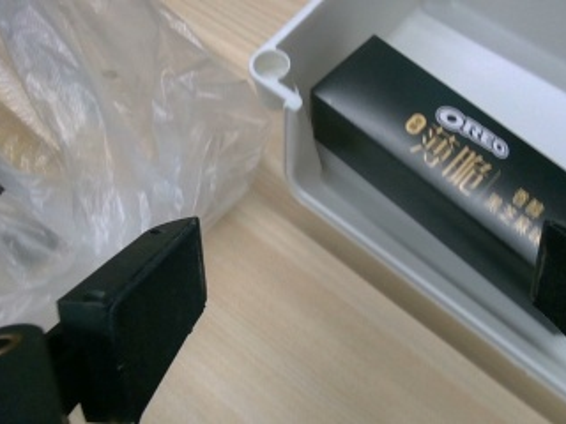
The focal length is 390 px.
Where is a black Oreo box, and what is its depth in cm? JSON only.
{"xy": [474, 184], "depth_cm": 18.3}
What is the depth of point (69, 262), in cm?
22.7
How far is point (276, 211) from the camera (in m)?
0.238
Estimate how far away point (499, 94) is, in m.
0.267
